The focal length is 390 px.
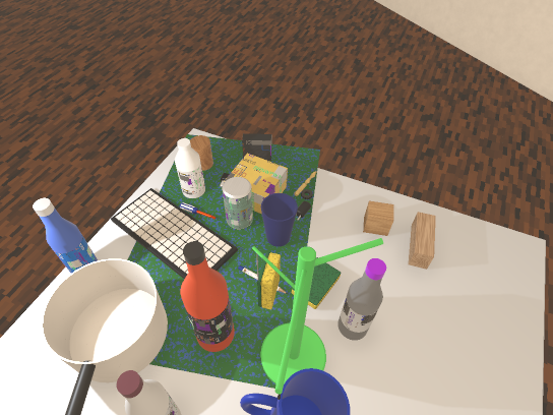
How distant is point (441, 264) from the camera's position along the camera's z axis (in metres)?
0.90

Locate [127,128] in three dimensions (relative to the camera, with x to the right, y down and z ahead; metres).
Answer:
(-1.010, -0.535, 2.616)

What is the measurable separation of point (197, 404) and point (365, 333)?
0.34m

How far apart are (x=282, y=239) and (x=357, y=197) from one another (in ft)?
0.83

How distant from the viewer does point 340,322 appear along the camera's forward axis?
77.9cm

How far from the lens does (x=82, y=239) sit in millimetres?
788

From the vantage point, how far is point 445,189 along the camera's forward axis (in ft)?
7.55

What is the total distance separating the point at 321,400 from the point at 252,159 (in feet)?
2.15

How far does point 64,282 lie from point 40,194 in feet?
5.92

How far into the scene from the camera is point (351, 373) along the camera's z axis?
741 mm

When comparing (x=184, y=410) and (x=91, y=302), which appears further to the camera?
(x=91, y=302)

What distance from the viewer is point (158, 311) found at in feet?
2.34

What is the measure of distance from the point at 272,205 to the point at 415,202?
381 millimetres

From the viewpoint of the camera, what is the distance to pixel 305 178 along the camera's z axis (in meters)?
1.06

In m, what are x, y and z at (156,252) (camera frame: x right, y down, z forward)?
(-0.275, 0.103, 0.886)

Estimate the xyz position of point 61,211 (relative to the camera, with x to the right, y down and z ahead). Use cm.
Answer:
(-120.5, 2.0, 215.6)

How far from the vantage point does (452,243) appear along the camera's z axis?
933mm

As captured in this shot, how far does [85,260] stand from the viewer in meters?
0.81

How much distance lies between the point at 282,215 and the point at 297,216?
2.70 inches
